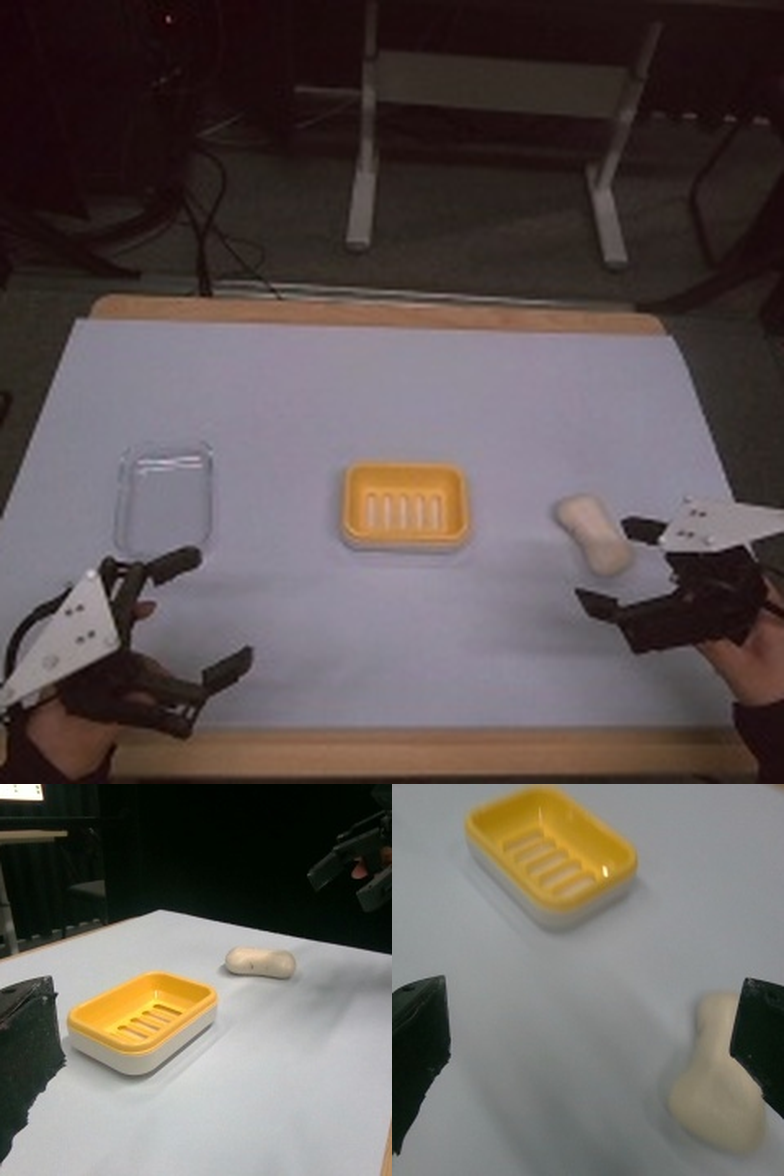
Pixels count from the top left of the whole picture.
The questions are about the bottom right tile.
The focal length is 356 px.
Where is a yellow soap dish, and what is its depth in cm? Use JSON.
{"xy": [553, 853], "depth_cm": 30.3}
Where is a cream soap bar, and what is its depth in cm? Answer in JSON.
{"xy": [711, 1091], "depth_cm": 19.0}
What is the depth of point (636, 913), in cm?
28.7
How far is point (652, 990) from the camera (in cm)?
25.2
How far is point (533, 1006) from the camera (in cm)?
24.1
